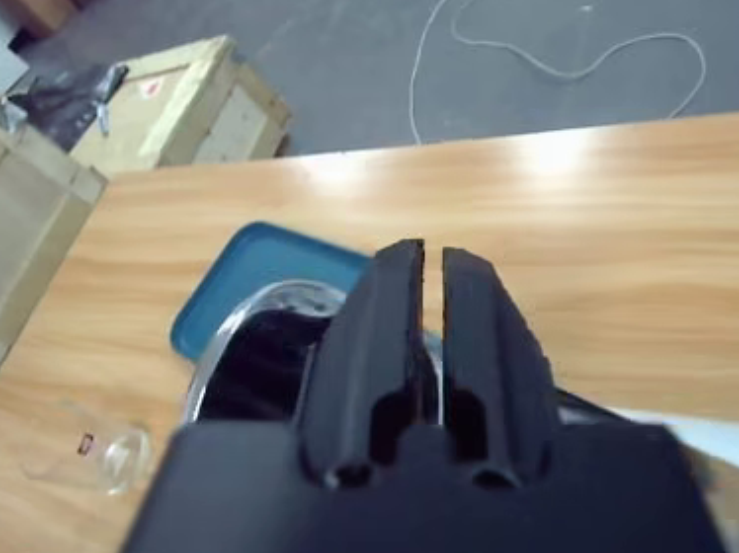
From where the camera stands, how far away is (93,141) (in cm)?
164.4

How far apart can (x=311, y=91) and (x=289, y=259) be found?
1765mm

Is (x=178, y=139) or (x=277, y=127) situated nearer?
(x=178, y=139)

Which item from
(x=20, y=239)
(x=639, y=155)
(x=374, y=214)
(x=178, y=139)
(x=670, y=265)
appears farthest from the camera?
(x=178, y=139)

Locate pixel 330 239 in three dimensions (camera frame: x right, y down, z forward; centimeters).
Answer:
(-3.9, -3.7, 61.2)

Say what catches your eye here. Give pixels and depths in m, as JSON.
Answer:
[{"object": "tumbler", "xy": [113, 455], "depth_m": 0.610}]

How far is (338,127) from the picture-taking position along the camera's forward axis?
6.710ft

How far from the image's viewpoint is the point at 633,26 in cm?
159.6

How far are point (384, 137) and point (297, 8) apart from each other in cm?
109.7

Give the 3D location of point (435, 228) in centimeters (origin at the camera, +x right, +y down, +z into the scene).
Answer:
(6.2, -4.5, 55.0)

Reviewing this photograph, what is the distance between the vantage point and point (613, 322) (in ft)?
1.362

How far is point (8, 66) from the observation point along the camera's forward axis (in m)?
3.966

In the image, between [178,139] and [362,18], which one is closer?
[178,139]

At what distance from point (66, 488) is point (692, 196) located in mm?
651

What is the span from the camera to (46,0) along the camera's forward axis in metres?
3.949

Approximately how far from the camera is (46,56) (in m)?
4.065

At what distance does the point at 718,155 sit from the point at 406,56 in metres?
1.756

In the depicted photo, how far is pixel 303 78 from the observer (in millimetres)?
2322
